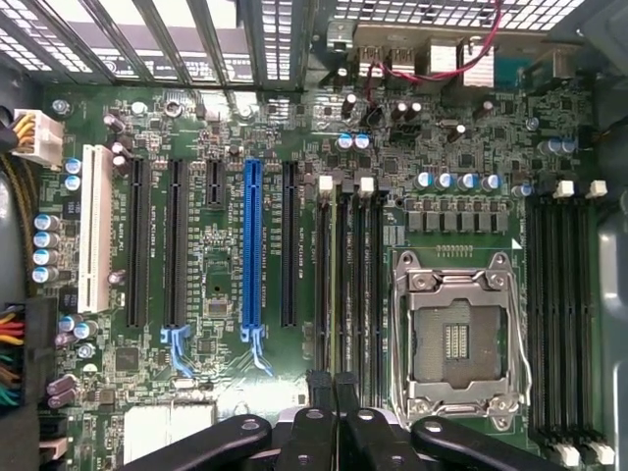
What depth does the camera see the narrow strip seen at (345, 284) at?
218 millimetres

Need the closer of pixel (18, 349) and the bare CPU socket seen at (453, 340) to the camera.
Pixel (18, 349)

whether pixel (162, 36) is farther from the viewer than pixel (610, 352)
Nope

